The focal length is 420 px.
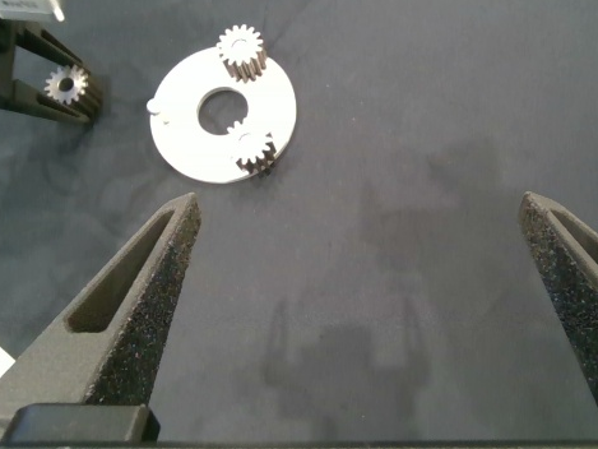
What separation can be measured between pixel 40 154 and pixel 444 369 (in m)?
0.418

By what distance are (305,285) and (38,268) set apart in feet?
0.798

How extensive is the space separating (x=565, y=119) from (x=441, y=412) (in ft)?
0.902

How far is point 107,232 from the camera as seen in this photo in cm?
38.5

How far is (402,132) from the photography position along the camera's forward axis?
0.371m

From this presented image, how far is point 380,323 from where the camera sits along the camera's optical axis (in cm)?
33.8

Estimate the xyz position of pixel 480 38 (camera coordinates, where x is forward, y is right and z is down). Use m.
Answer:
(0.382, 0.172, -0.176)

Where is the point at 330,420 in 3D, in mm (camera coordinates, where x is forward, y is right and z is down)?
(327, 26, 156)

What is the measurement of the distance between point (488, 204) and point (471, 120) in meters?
0.079

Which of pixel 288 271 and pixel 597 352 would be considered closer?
pixel 597 352

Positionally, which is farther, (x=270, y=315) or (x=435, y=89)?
(x=435, y=89)

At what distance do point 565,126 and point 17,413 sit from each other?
41.8 cm

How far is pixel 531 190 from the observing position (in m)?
0.345

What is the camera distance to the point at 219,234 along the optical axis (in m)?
0.371

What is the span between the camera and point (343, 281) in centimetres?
34.9

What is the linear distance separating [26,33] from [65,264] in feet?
0.647

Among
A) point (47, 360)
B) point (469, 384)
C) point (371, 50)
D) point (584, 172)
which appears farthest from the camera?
point (371, 50)

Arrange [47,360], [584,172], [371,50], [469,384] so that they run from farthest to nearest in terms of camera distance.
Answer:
[371,50]
[584,172]
[469,384]
[47,360]

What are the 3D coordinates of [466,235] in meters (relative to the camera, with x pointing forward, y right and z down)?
(0.344, 0.142, 0.009)

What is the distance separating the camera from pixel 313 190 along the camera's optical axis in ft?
1.212

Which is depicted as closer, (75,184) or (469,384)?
(469,384)

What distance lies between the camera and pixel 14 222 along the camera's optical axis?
398 millimetres

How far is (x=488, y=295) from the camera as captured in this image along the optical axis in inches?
13.07
